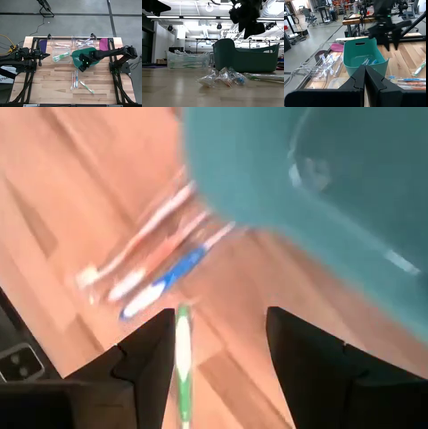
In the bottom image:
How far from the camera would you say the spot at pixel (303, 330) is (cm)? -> The depth is 8.5 cm.
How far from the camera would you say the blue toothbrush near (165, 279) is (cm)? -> The depth is 25.3 cm.
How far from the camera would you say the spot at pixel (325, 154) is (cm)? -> The depth is 19.1 cm.
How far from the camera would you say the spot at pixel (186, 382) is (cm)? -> The depth is 26.9 cm.
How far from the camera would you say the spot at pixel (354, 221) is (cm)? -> The depth is 19.2 cm.
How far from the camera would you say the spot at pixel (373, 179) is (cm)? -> The depth is 18.2 cm.
